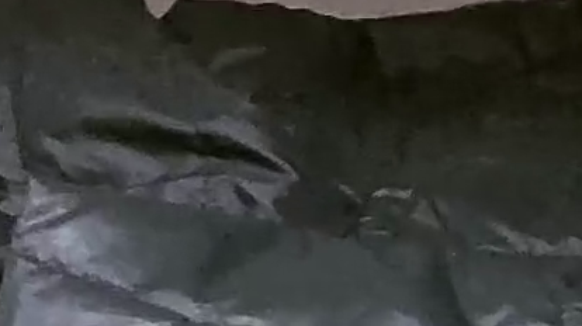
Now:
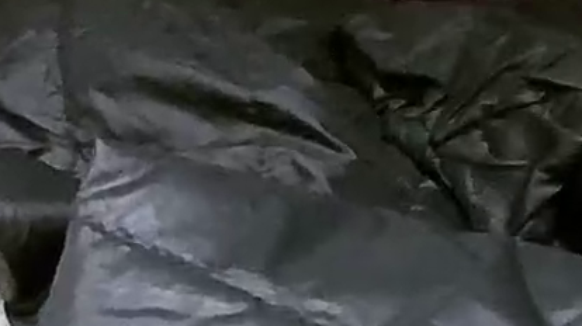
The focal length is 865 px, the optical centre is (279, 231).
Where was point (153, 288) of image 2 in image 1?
[84, 312]
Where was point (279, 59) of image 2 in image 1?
[221, 91]
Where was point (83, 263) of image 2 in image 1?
[18, 294]
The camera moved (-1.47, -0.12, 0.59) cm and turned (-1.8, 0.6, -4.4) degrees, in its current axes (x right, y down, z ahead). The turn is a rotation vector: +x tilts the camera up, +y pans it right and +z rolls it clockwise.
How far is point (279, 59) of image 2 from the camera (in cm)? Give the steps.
Match in image 1: (221, 91)
Lens distortion: small
Corrected for the turn = (221, 91) rotated by (1.8, -0.6, 4.4) degrees = (224, 58)
Parallax in x = 224 - 279 = -55 px
Pixels from centre = 224 - 279 = -55 px
Depth = (focal length * move right - pixels from centre * move ahead) / parallax = (865 * (-1.47) - (-55) * 0.59) / (-55) = (-1271.55 - (-32.45)) / (-55) = -1239.1 / (-55) = 22.5 cm
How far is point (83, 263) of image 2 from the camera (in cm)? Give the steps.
Match in image 1: (18, 294)
Lens distortion: too large to triangulate
Depth: about 13.2 cm
